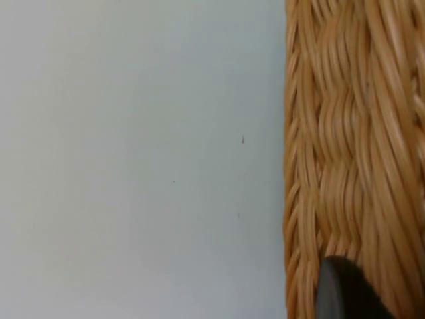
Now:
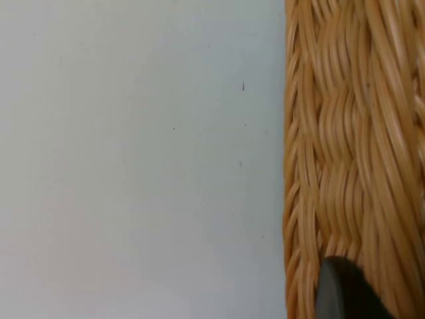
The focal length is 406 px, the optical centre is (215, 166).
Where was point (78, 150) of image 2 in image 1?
[81, 203]
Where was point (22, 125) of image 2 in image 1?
[28, 178]
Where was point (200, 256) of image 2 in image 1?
[195, 309]
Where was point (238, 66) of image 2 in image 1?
[240, 119]
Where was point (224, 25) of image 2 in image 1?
[229, 80]
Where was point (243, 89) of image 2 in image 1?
[244, 141]
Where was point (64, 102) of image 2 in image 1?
[70, 155]
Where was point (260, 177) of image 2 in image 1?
[258, 228]
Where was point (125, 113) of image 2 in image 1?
[128, 166]
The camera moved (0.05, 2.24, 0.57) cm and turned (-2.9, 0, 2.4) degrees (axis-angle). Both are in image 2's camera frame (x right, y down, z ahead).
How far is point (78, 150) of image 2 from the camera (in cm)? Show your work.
Same point in image 1: (81, 203)
Lens distortion: small
Corrected for the turn = (81, 203) rotated by (2.9, 0, -2.4) degrees = (83, 188)
Shift in y = 188 − 150 = 38 px
Pixels from centre = 188 − 166 = 22 px
Depth = (focal length × move down − pixels from centre × move ahead) ÷ shift = (406 × 2.24 − 22 × 0.57) ÷ 38 = (909.44 − 12.54) ÷ 38 = 896.9 ÷ 38 = 23.6 cm
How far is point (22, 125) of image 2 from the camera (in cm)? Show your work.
Same point in image 1: (28, 178)
Lens distortion: small
Corrected for the turn = (28, 178) rotated by (2.9, 0, -2.4) degrees = (28, 165)
Shift in y = 165 − 125 = 40 px
Pixels from centre = 165 − 166 = -1 px
Depth = (focal length × move down − pixels from centre × move ahead) ÷ shift = (406 × 2.24 − (-1) × 0.57) ÷ 40 = (909.44 − (-0.57)) ÷ 40 = 910.01 ÷ 40 = 22.8 cm
